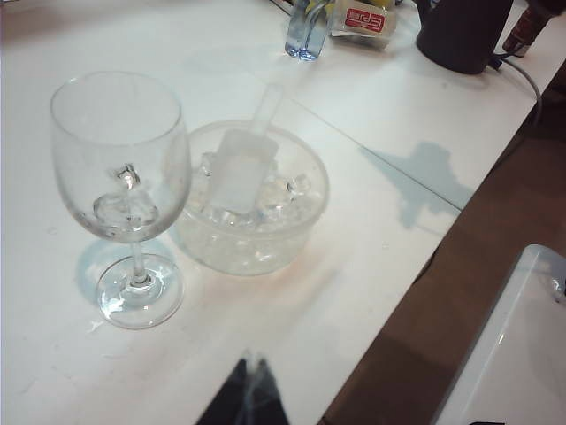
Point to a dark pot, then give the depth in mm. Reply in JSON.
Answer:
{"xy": [460, 31], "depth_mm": 734}

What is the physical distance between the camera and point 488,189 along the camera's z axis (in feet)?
5.567

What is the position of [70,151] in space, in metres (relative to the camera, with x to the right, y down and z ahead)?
(-0.111, -0.031, 0.203)

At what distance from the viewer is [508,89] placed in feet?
2.555

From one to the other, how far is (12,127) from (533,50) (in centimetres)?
104.2

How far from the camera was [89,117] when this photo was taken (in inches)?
9.29

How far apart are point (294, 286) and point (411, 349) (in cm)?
89.1

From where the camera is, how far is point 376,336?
1.256 ft

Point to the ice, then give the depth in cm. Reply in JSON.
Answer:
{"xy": [276, 191], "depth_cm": 42.3}

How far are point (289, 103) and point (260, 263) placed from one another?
11.42 inches

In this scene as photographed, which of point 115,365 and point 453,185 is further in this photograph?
point 453,185

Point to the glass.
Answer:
(119,158)

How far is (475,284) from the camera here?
4.455 feet

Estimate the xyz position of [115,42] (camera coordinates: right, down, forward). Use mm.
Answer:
(-259, -253, 596)

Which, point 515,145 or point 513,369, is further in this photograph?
point 515,145

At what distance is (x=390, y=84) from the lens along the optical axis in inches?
27.29

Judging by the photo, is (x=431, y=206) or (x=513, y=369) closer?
(x=513, y=369)

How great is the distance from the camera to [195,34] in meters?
0.658

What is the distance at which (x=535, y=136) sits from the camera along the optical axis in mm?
2055

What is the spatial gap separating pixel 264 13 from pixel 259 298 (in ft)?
1.949
